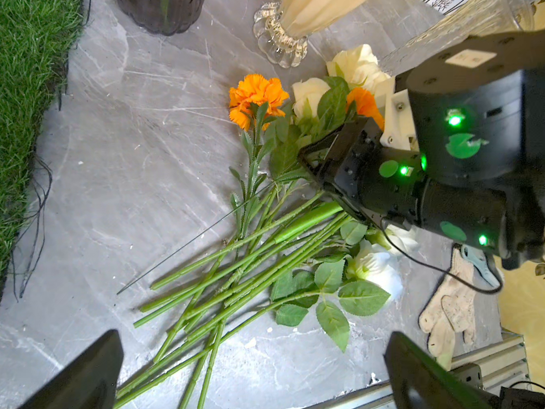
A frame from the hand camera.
the orange flower at 257,91 distance (gripper tips) (mm):
274
